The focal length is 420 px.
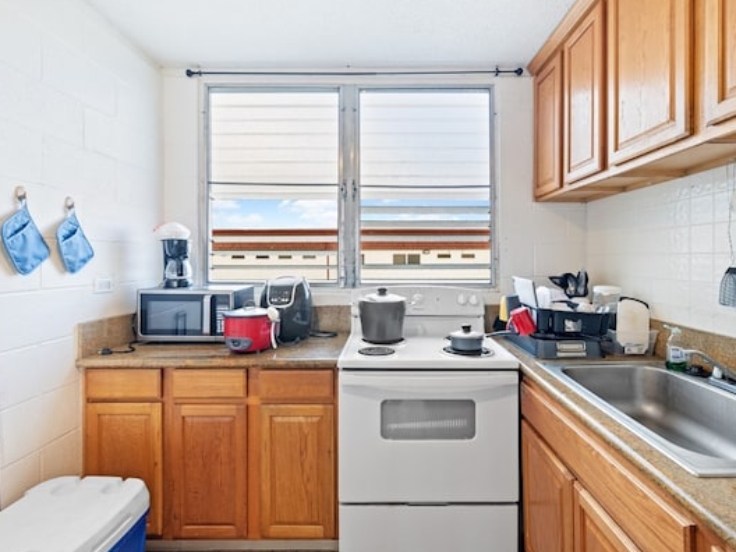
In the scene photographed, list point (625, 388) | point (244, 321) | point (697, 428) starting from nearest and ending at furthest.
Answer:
point (697, 428) < point (625, 388) < point (244, 321)

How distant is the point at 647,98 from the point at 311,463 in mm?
1842

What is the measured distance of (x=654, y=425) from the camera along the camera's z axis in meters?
1.44

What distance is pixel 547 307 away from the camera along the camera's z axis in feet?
5.96

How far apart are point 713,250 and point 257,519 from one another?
2088 millimetres

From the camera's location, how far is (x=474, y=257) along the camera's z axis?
8.19 feet

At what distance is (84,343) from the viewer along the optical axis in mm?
1860

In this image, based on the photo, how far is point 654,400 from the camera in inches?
59.2

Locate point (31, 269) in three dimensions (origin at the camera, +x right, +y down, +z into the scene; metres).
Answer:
(-1.21, -0.02, 1.57)

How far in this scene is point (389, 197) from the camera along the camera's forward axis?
8.24ft

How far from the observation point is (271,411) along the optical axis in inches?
71.3

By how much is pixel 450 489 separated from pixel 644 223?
1.44 metres

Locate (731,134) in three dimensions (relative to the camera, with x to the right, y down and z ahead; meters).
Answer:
(0.93, -0.36, 1.03)

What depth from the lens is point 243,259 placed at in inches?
101

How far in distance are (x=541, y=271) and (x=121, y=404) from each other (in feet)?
7.27

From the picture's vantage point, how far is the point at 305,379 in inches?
70.8

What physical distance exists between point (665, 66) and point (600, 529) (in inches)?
51.8

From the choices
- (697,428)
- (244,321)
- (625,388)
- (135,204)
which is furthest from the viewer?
(135,204)

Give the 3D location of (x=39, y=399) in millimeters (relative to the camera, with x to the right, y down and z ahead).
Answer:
(-1233, 465, 1642)

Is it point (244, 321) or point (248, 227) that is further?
point (248, 227)

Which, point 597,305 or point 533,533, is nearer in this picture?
point 533,533

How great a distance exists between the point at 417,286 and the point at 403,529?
1130 millimetres

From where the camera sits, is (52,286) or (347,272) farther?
(347,272)
